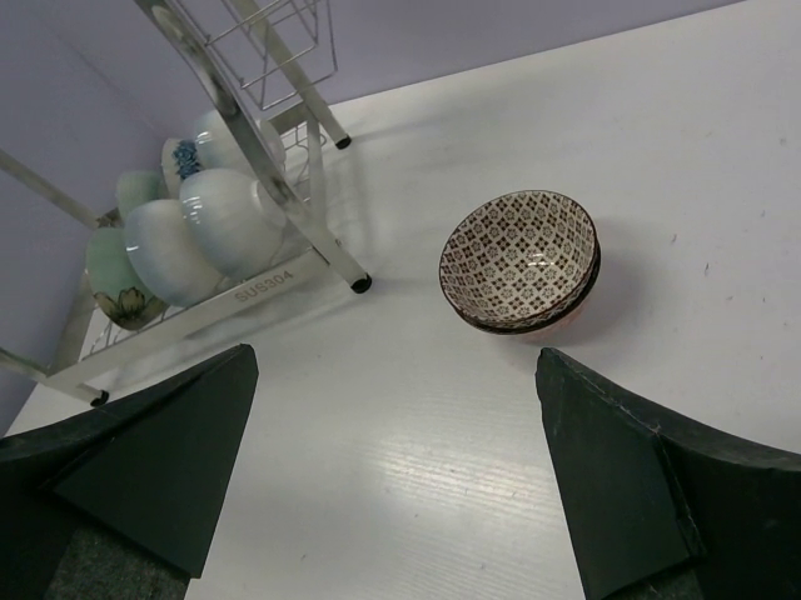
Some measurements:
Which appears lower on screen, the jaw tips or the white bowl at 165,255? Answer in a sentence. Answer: The jaw tips are lower in the image.
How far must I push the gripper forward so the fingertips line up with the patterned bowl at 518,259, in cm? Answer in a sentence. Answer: The axial distance from the jaws to the patterned bowl at 518,259 is 20.7 cm.
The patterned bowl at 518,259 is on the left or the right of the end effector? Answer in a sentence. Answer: With the gripper as reference, the patterned bowl at 518,259 sits to the right.
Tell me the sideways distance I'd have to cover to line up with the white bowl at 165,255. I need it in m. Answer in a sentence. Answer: I need to move sideways to line up with the white bowl at 165,255, and the move is 0.239 m to the left.
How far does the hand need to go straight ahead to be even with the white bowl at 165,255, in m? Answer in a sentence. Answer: The white bowl at 165,255 lies ahead of the gripper tips, along the gripper axis, by 0.259 m.
